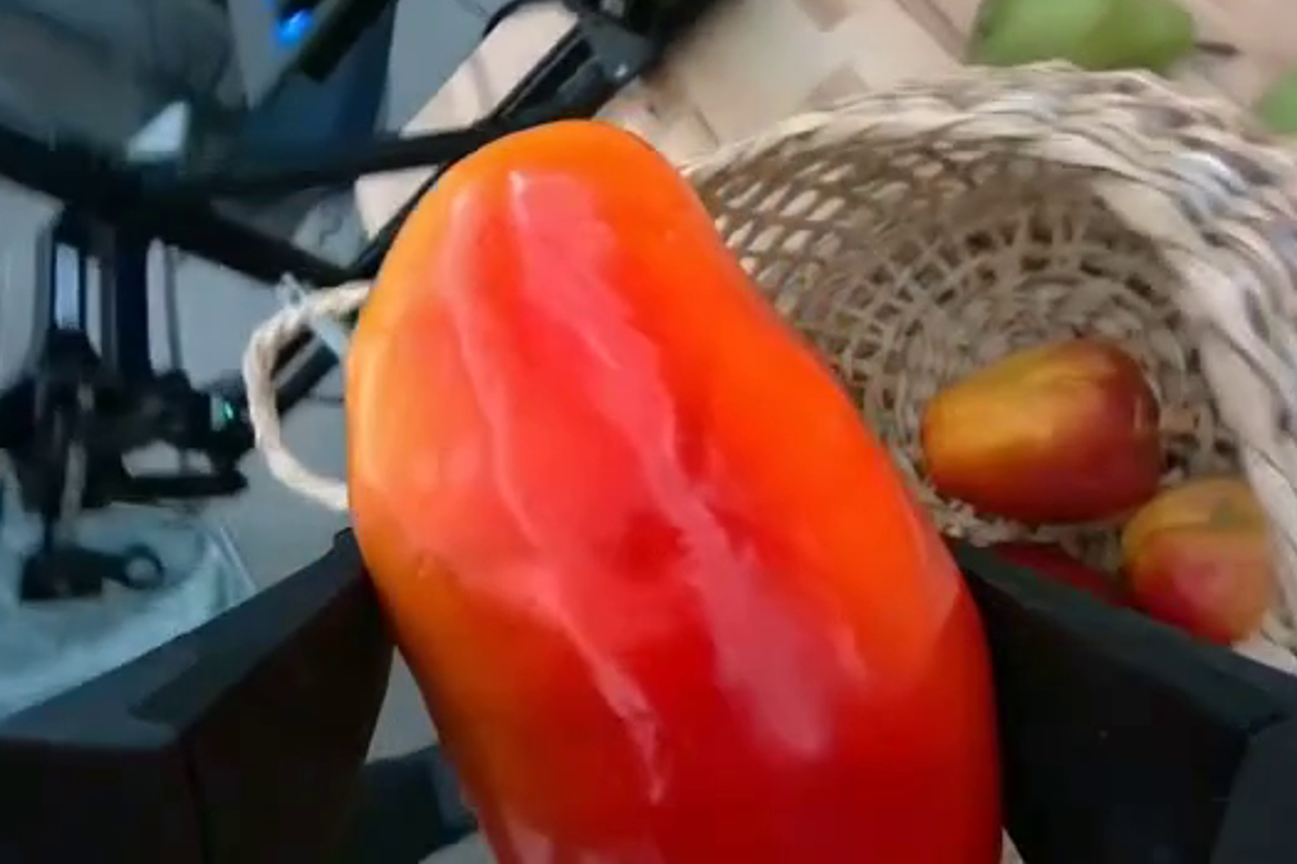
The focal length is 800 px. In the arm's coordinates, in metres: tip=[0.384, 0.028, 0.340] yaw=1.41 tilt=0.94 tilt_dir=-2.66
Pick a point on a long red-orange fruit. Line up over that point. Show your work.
Long red-orange fruit: pixel (647, 543)
Spot straight below the gripper: (667, 559)
Gap right in the image: about 0.018 m (measured in the arm's xy plane; from this camera angle, the point appears left of the landing spot)
Gap up in the image: about -0.005 m
Image right, in the arm's axes = (cos(yaw), sin(yaw)) = (cos(1.41), sin(1.41)) = (0.160, 0.987)
Image up, in the arm's axes = (-sin(yaw), cos(yaw)) = (-0.987, 0.160)
Move = gap right * image right + gap up * image up = 0.018 * (0.160, 0.987) + (-0.005) * (-0.987, 0.160) = (0.008, 0.017) m
Target = tip + move = (0.384, 0.028) + (0.008, 0.017) = (0.392, 0.045) m
Distance to move = sqrt(0.008^2 + 0.017^2) = 0.019 m
Already lined up (within 0.02 m)? 0.019 < 0.02, so yes
